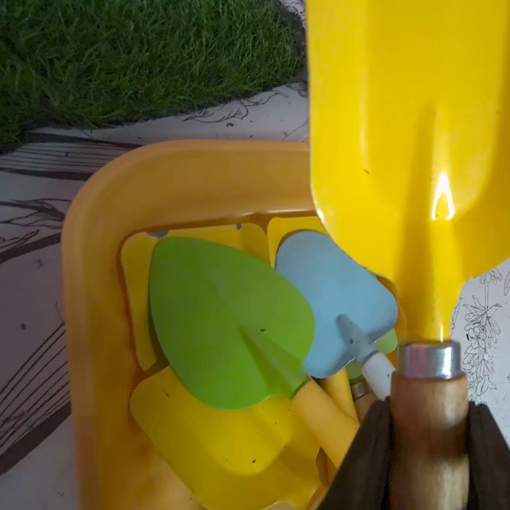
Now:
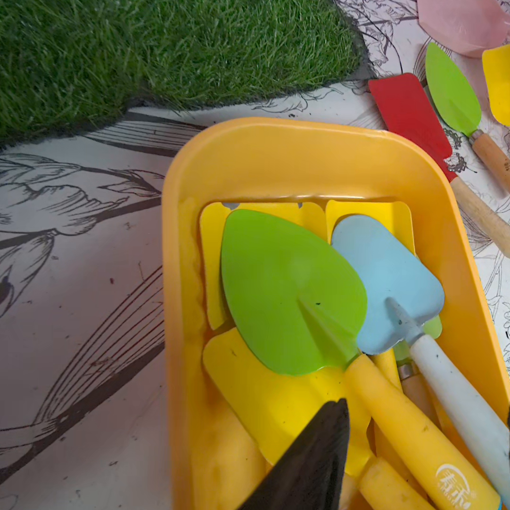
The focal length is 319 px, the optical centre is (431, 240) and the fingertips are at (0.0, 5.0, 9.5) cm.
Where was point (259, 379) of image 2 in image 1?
[196, 418]
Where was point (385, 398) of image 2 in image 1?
[333, 423]
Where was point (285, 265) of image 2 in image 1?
[222, 293]
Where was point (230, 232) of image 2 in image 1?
[158, 264]
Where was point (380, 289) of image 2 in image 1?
[329, 308]
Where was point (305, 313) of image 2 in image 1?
[248, 342]
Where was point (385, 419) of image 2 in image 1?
[332, 445]
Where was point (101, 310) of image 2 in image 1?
[12, 360]
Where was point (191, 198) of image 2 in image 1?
[107, 232]
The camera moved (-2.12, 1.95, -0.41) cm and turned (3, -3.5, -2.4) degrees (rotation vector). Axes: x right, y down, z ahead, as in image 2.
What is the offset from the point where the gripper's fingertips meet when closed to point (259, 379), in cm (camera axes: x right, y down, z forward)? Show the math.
Match in image 1: (196, 418)
Lens distortion: small
Without the rotation = (196, 418) rotated by (-3, 3.5, 2.4) degrees = (211, 423)
Parallax in x = 211 - 259 = -48 px
Pixels from centre = 211 - 431 = -220 px
Depth = (focal length * move right - pixels from centre * move ahead) / parallax = (319 * (-2.12) - (-220) * (-0.41)) / (-48) = (-676.28 - 90.2) / (-48) = -766.48 / (-48) = 16.0 cm
Right of the camera ~ -8.6 cm
Down from the camera ~ 6.6 cm
From the fingertips = (right, down, depth) - fingertips = (-8.6, 6.6, 16.0) - (0.0, 5.0, 9.5) = (-8.6, 1.6, 6.5) cm
Would the fingertips close on that exact spot? no
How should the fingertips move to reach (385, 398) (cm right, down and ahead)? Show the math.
Match in image 1: (333, 423)
Lens distortion: small
Without the rotation = (333, 423) rotated by (-3, 3.5, 2.4) degrees = (343, 438)
Parallax in x = 343 - 385 = -42 px
Pixels from centre = 343 - 431 = -88 px
Depth = (focal length * move right - pixels from centre * move ahead) / parallax = (319 * (-2.12) - (-88) * (-0.41)) / (-42) = (-676.28 - 36.08) / (-42) = -712.36 / (-42) = 17.0 cm
Right of the camera ~ -2.4 cm
Down from the camera ~ 7.9 cm
From the fingertips = (right, down, depth) - fingertips = (-2.4, 7.9, 17.0) - (0.0, 5.0, 9.5) = (-2.4, 2.9, 7.5) cm
Would the fingertips close on that exact spot? no
